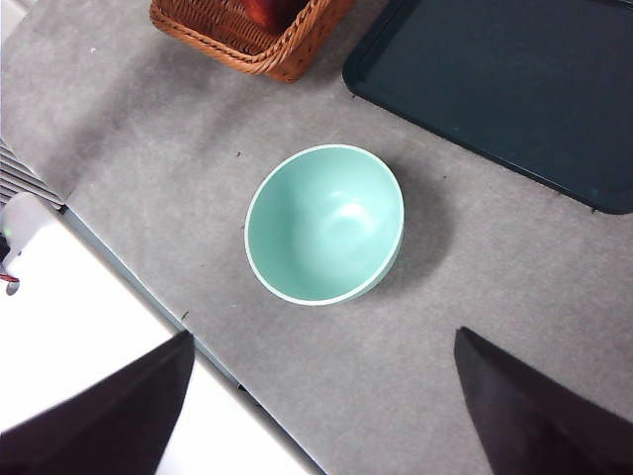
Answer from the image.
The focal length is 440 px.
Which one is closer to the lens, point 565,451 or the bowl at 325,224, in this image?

point 565,451

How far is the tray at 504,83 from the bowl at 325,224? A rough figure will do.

18 cm

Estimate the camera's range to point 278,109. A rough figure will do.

43 cm

